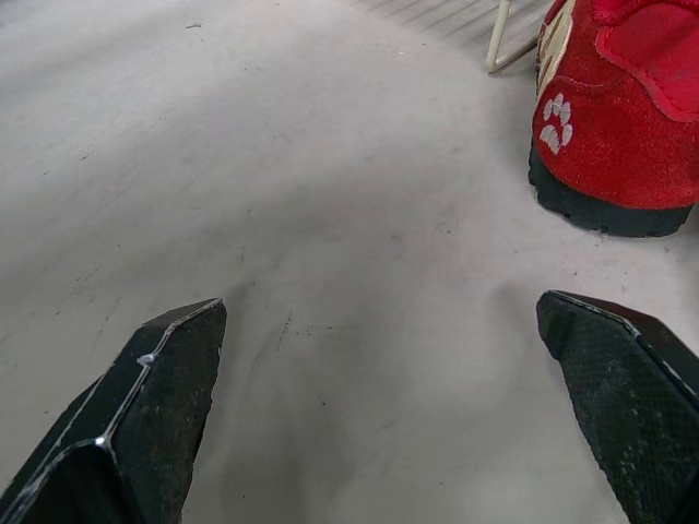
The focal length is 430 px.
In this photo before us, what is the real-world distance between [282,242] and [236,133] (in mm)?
60

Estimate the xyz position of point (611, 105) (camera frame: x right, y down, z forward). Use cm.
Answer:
(6.9, -4.2, 10.8)

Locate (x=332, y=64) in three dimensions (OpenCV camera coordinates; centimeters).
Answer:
(-0.7, -9.0, 18.8)

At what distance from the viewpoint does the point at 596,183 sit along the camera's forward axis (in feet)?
0.40

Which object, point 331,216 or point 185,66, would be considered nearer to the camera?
point 331,216

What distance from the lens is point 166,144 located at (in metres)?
0.16

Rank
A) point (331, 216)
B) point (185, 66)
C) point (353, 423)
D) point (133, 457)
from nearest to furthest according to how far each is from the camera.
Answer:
point (133, 457) < point (353, 423) < point (331, 216) < point (185, 66)

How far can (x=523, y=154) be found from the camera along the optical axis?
0.15 m

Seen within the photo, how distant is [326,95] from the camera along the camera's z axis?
0.17 m

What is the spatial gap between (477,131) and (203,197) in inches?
4.02

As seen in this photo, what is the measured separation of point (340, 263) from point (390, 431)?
4.9 cm

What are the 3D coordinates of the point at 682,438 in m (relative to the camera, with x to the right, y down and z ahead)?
(0.048, 0.025, 0.059)

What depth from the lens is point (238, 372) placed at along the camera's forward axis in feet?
0.34

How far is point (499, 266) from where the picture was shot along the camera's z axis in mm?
121

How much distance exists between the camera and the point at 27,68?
0.20 metres

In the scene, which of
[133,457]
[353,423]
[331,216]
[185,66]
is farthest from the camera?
[185,66]

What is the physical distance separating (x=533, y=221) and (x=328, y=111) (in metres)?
0.09

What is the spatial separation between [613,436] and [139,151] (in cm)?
17.1

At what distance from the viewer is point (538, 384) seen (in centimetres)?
9.8

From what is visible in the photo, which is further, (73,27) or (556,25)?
(73,27)

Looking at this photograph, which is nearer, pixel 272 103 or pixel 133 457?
pixel 133 457

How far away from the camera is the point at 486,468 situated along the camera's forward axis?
0.291 ft

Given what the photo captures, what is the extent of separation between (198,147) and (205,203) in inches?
1.22
